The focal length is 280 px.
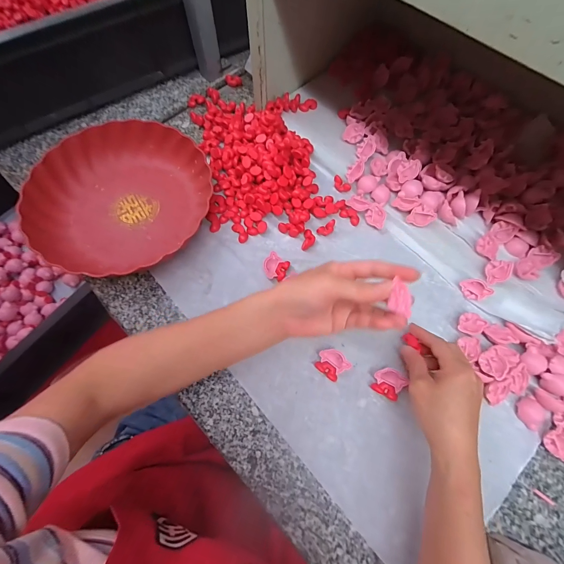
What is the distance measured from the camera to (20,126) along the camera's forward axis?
0.455 meters

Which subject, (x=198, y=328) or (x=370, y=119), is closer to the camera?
(x=198, y=328)

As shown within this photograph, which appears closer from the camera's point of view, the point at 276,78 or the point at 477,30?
the point at 477,30

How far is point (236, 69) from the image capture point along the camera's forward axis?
1.744 ft

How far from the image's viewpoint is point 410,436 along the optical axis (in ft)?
1.077

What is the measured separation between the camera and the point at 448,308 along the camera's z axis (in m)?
0.379

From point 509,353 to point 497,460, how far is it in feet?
0.407

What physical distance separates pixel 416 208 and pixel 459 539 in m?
0.359

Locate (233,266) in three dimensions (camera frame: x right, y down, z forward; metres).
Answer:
(-0.068, -0.022, 0.396)

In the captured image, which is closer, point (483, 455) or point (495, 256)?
point (483, 455)

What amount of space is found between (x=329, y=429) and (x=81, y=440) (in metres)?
0.251

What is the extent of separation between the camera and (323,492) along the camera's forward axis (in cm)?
30.8

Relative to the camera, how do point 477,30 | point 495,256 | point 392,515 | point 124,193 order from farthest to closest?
point 124,193, point 495,256, point 392,515, point 477,30

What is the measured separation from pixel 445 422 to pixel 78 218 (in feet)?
1.705

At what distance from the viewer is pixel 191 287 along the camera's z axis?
38.3 centimetres

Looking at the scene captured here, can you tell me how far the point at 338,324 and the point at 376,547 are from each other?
0.236 m

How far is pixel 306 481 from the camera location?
1.020 feet

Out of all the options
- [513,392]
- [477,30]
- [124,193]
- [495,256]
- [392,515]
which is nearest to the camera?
[477,30]

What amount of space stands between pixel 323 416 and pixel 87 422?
0.241 m

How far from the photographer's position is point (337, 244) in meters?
0.413

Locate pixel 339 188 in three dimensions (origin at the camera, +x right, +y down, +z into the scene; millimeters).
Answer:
(89, -145, 439)

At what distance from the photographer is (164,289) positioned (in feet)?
1.254

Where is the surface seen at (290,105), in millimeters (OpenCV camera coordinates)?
(13, -289, 464)
